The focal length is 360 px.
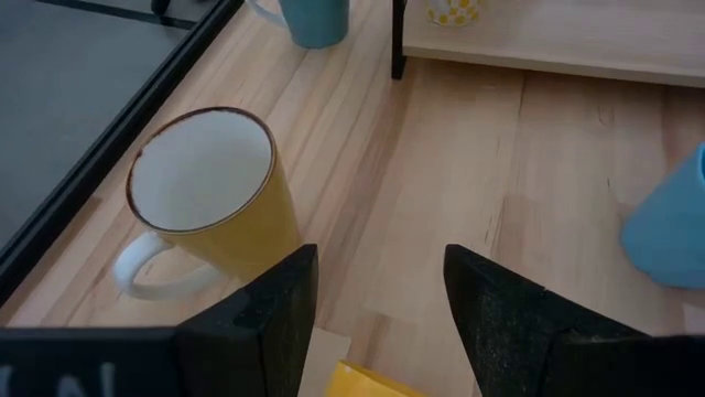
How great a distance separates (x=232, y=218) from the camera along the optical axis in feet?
0.66

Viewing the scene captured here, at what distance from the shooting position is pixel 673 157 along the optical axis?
1.099ft

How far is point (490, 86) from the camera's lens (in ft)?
1.29

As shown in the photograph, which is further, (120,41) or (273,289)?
(120,41)

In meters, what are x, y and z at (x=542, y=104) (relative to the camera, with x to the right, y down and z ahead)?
(0.200, -0.104, 0.377)

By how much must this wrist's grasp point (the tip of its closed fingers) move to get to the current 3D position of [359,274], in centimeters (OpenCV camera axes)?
(-0.6, 4.1, 18.9)

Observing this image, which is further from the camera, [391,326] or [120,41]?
[120,41]

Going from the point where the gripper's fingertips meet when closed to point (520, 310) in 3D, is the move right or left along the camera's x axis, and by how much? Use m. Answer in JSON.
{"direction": "right", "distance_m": 0.022}

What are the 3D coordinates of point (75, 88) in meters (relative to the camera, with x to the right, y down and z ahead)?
(-1.433, -0.581, 1.807)

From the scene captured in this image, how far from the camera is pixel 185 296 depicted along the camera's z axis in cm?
28.7

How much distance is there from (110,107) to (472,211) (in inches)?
77.52

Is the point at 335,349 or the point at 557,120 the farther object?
the point at 557,120

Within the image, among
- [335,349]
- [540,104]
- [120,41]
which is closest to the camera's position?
[335,349]

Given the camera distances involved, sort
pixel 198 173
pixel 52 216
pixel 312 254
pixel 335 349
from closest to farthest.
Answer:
pixel 312 254 → pixel 198 173 → pixel 335 349 → pixel 52 216

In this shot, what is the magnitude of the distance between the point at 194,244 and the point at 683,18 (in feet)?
1.67

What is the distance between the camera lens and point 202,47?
45.4 cm

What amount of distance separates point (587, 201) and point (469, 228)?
0.365 feet

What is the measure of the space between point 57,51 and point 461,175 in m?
2.54

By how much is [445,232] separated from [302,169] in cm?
15.0

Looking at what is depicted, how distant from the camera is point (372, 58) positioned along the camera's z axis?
429mm

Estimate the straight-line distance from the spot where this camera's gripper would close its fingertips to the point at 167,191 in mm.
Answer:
165

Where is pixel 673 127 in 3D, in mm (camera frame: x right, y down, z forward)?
(318, -75, 352)

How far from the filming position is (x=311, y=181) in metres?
0.35

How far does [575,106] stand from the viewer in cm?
37.3

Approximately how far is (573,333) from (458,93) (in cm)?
37.1

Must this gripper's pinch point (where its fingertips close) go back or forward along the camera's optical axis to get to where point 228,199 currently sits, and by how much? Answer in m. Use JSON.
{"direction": "forward", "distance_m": 0.097}

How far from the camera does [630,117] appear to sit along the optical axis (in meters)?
0.36
